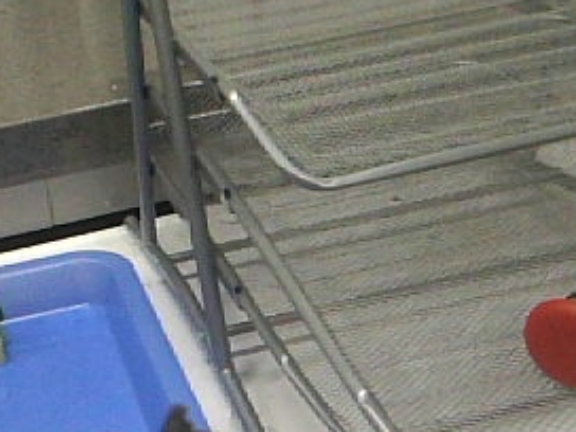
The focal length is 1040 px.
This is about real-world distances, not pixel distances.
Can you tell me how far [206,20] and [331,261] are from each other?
0.556 feet

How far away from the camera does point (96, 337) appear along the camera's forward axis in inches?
24.10

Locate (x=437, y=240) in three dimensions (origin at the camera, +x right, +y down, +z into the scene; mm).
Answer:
(94, 16, 682)

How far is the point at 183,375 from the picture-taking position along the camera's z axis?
20.78 inches

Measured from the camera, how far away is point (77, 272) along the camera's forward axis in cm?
64.0

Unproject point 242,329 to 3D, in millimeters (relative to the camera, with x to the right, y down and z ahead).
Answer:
(-26, 65, 594)

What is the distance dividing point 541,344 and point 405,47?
0.17 meters

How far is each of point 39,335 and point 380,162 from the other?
0.880 ft

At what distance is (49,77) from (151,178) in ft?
0.53

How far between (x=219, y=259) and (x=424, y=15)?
0.19 meters

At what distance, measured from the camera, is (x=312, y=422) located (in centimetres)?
53.9

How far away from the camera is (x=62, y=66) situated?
2.586 feet

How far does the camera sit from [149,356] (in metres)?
0.55

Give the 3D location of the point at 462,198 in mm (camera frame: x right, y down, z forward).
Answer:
(118, -12, 733)

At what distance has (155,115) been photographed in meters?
0.63

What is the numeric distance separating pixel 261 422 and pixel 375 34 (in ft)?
0.74

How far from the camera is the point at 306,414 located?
546 mm

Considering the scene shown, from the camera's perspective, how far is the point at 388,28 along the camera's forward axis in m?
0.61
